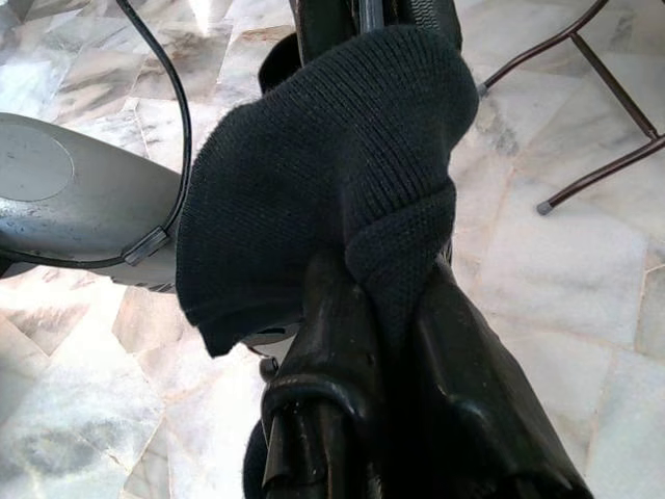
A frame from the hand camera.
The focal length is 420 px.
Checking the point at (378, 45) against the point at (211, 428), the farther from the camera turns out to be the point at (211, 428).
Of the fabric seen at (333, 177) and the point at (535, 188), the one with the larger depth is the point at (535, 188).
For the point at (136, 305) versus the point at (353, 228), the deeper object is the point at (136, 305).
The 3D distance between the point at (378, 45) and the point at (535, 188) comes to 100 cm.
